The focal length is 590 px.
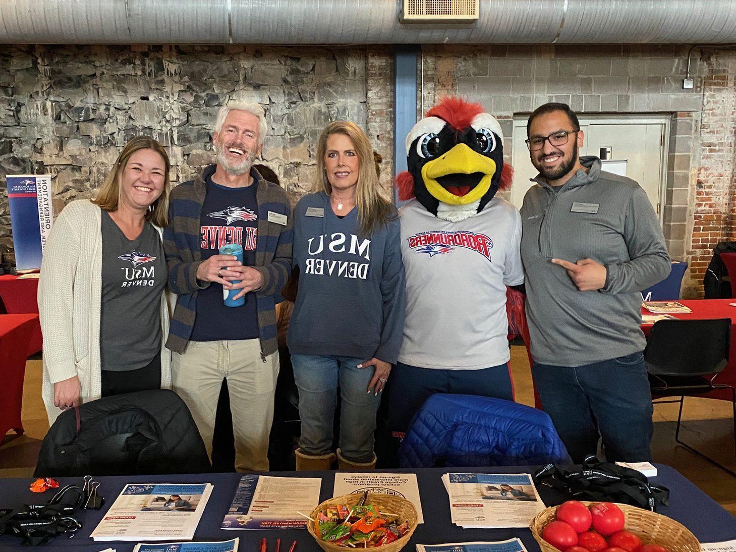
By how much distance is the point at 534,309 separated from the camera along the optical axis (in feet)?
6.99

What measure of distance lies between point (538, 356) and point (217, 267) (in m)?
1.17

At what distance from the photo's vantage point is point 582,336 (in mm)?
2062

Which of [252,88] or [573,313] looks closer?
[573,313]

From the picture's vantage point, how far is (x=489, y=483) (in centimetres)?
135

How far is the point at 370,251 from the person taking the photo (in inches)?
79.5

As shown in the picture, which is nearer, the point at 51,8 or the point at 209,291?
the point at 209,291

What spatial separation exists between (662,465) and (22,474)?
278cm

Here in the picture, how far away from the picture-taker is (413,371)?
2069 mm

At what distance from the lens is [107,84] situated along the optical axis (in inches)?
225

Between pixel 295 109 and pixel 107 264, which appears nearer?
pixel 107 264

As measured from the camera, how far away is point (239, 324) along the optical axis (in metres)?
2.07

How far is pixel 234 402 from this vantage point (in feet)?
6.99

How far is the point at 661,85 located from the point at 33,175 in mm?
6206

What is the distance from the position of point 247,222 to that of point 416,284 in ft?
2.09

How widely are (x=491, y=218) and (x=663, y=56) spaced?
17.4ft

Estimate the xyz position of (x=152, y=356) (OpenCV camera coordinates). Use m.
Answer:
(-0.76, 0.28, 2.01)

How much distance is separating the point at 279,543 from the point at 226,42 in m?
4.67

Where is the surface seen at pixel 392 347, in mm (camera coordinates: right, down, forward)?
(83, 249, 2045)

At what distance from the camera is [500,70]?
608 centimetres

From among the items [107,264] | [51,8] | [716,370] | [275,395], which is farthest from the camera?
[51,8]

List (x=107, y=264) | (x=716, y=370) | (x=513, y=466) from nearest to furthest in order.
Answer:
(x=513, y=466), (x=107, y=264), (x=716, y=370)

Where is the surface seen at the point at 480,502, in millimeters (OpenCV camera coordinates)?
(237, 480, 1265)
